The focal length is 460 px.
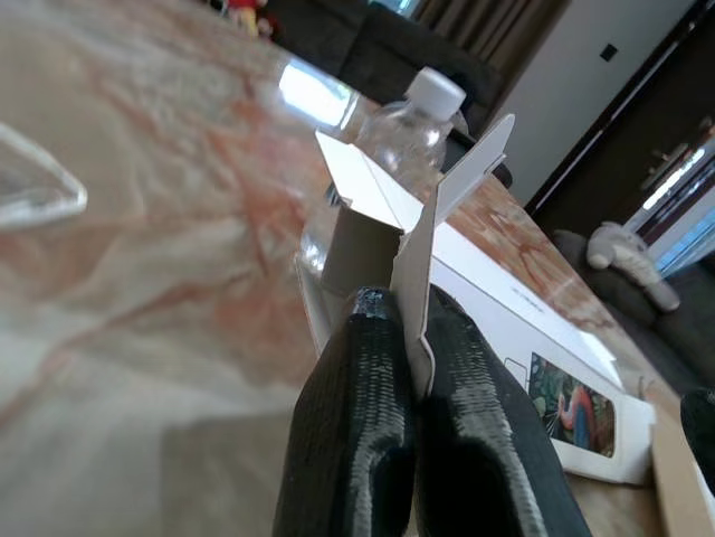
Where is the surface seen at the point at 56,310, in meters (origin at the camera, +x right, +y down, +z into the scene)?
(-0.115, 0.016, 0.170)

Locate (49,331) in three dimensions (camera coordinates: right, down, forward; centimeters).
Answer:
(-11.2, 2.3, 16.1)

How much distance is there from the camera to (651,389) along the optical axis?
0.438 metres

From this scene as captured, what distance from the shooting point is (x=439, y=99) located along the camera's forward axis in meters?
0.236

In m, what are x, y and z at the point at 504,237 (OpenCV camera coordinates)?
(0.195, -0.042, 0.613)

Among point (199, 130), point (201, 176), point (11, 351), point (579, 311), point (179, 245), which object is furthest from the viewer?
point (579, 311)

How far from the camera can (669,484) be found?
0.272 metres

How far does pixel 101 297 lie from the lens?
0.187 m

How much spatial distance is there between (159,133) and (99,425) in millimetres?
240

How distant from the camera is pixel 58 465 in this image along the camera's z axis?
0.130 m

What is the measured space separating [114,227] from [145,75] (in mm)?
241

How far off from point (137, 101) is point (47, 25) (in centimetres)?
11.7

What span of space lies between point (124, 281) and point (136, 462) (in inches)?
3.43

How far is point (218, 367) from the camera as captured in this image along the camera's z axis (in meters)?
0.190

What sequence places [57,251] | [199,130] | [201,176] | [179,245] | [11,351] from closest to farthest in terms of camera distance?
[11,351] < [57,251] < [179,245] < [201,176] < [199,130]

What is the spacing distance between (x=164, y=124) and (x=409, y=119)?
0.653ft

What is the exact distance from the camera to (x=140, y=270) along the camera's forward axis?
210 millimetres

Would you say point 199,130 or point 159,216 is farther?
point 199,130

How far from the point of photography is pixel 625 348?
50.4 cm

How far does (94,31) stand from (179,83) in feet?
0.293

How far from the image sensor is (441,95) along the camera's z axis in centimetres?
23.5

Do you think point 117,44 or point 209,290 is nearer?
point 209,290
